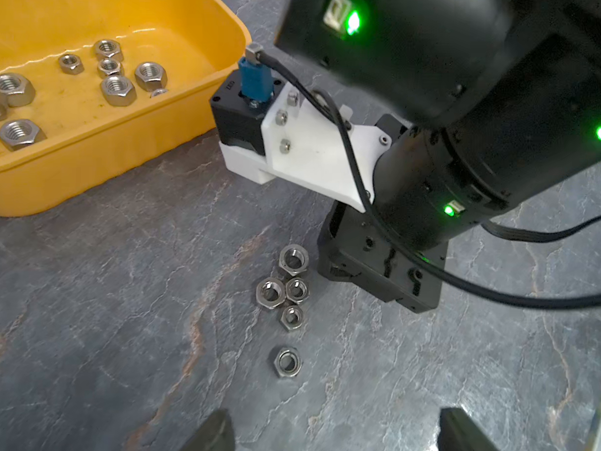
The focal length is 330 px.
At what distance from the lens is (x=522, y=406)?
245 mm

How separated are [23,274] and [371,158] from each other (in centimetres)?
24.2

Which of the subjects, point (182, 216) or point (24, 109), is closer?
point (182, 216)

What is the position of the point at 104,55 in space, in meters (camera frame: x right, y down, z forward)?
(-0.180, -0.148, 0.334)

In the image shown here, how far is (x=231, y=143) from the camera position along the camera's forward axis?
0.573 ft

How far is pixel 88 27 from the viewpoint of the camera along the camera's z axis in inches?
13.22

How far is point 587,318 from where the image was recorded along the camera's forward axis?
29.5 centimetres

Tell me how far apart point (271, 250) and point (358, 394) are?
0.124 meters

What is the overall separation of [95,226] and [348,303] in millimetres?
200

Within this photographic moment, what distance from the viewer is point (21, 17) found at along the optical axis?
0.302 meters

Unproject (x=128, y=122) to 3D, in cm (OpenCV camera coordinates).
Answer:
(-11.6, -6.6, 24.3)

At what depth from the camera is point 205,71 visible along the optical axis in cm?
35.6

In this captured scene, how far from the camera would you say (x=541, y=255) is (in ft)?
1.060

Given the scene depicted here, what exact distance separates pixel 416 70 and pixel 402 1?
0.64 inches

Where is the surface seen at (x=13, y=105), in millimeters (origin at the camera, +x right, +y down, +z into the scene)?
(-233, -91, 300)

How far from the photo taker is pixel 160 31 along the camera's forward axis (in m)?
0.368

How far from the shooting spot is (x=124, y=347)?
228mm

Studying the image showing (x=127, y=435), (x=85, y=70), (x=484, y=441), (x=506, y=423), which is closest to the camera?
(x=484, y=441)

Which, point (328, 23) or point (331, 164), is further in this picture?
point (331, 164)

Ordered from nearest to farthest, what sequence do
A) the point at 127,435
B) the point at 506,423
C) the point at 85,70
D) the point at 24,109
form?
1. the point at 127,435
2. the point at 506,423
3. the point at 24,109
4. the point at 85,70

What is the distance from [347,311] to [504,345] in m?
0.142

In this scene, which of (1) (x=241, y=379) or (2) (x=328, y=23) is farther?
(1) (x=241, y=379)
